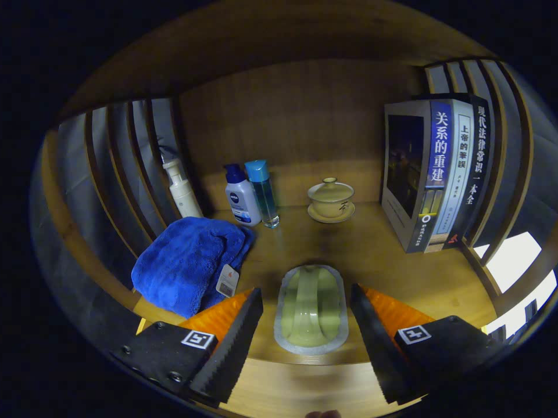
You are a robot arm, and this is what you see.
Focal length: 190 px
<question>Next, the distance between the wooden counter seen at (x=369, y=255) and the pale green oblong dish seen at (x=310, y=310). In meters, please.</question>
<answer>About 0.162 m, straight-line.</answer>
<question>hey which is further back, the wooden counter seen at (x=369, y=255) or the pale green oblong dish seen at (x=310, y=310)</question>
<answer>The wooden counter sits farther back.</answer>
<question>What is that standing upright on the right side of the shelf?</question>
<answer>A row of books</answer>
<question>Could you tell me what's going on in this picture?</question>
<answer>A gripper with orange and black fingers reaches into a wooden shelf space holding books, bottles, a lidded cup, a blue cloth and a pale green oblong object.</answer>
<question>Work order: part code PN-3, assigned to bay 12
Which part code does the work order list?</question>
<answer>The part code listed is PN-3.</answer>
<question>Find the difference in distance from the camera, the spot at pixel (x=283, y=139) versus the spot at pixel (x=444, y=204). In meters, please.</question>
<answer>Around 0.187 m, I think.</answer>
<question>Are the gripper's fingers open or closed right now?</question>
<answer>The gripper is open.</answer>
